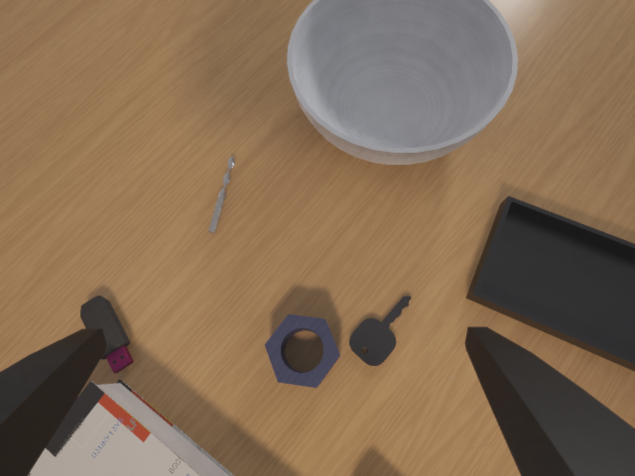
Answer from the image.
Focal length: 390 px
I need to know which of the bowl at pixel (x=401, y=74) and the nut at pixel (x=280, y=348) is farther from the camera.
Comparing how far the bowl at pixel (x=401, y=74) and the nut at pixel (x=280, y=348) are from the camera, the farther is the bowl.
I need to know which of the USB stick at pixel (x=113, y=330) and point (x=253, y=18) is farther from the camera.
Comparing how far the USB stick at pixel (x=113, y=330) and point (x=253, y=18) are from the camera, the farther is point (x=253, y=18).
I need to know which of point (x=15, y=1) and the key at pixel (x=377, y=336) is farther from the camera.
Comparing how far point (x=15, y=1) and the key at pixel (x=377, y=336) are from the camera, the farther is point (x=15, y=1).
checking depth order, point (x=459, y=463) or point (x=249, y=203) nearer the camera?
Of point (x=459, y=463) and point (x=249, y=203), the camera is closer to point (x=459, y=463).
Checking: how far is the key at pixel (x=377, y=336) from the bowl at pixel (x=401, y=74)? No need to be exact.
The distance of the key at pixel (x=377, y=336) from the bowl at pixel (x=401, y=74) is about 20 cm.
